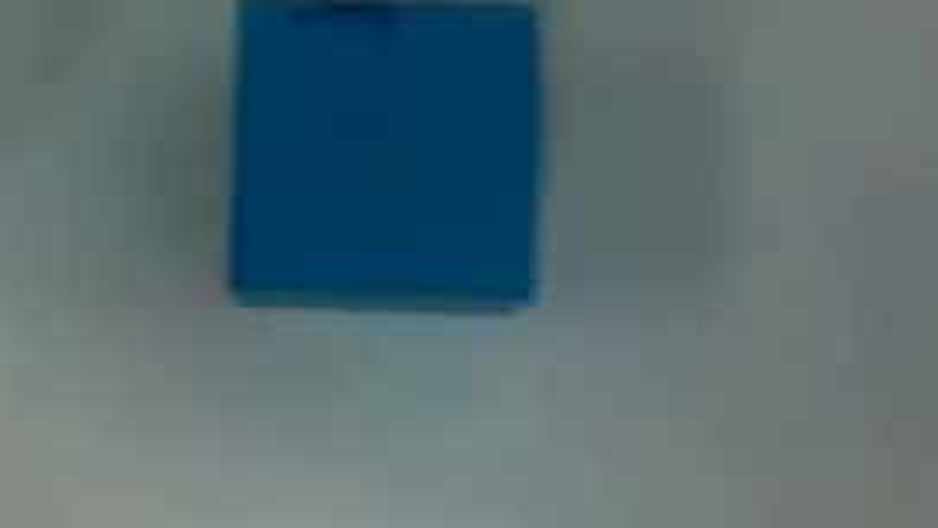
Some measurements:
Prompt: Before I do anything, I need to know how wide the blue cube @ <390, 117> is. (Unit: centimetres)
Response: 4.9 centimetres

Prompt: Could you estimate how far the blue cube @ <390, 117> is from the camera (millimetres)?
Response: 344 millimetres

